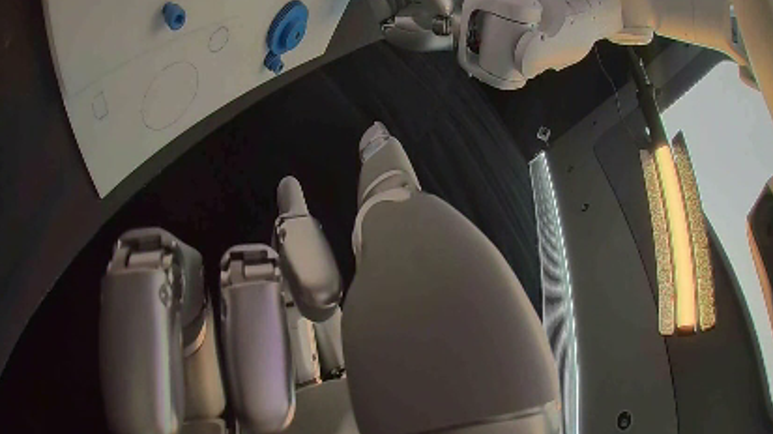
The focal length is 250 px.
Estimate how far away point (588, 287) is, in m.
1.140
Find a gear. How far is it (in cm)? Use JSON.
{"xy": [287, 27], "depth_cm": 25.1}
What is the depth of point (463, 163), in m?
1.292
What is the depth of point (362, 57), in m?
1.045
